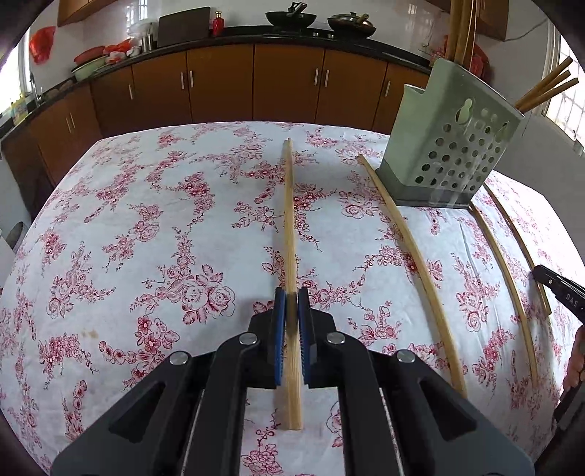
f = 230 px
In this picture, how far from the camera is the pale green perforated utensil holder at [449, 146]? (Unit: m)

0.150 metres.

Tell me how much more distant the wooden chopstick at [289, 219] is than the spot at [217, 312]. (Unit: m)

0.046 metres.

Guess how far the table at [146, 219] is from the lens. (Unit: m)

0.159 metres.

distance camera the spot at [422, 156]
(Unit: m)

0.159 metres.

